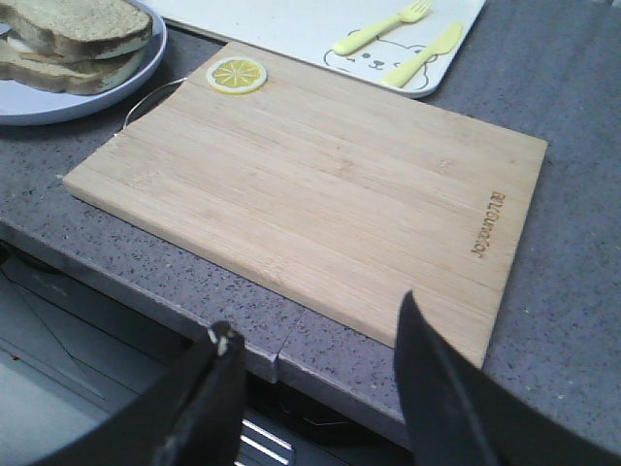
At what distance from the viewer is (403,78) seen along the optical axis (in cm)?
48.8

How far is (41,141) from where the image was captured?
422 millimetres

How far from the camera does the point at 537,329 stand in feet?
1.06

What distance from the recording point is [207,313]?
1.050ft

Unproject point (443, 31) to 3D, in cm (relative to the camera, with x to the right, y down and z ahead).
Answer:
(15.9, -22.2, 56.1)

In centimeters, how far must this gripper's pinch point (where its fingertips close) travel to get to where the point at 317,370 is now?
19.2

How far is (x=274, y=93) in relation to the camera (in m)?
0.45

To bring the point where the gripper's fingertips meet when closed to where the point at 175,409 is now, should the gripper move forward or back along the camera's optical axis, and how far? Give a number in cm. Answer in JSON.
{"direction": "back", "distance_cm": 4.1}

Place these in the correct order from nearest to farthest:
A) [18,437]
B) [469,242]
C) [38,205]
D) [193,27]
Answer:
[469,242] < [38,205] < [193,27] < [18,437]

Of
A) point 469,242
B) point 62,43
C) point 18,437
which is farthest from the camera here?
point 18,437

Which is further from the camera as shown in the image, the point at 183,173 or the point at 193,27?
the point at 193,27

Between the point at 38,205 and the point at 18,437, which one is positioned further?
the point at 18,437

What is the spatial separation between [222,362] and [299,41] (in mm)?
503

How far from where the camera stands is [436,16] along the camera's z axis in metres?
0.58

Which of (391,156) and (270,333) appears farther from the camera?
(391,156)

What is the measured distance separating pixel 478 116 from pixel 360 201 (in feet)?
0.60

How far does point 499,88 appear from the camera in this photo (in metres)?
0.50

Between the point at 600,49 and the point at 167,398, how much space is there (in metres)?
0.65

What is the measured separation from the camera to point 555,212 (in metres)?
0.39

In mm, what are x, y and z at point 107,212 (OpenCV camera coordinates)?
(-154, -7, 370)

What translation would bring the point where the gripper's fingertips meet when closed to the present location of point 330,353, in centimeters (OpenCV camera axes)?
(1.2, 5.2, 18.9)

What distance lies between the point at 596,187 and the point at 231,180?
309 mm

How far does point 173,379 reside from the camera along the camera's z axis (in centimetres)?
8.5

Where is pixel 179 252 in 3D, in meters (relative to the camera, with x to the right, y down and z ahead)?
(-0.093, 0.023, 0.350)

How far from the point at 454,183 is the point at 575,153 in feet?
0.47

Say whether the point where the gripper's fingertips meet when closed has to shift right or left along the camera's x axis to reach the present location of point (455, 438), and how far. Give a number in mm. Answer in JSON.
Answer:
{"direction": "right", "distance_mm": 17}

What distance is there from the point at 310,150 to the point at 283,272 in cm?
12.3
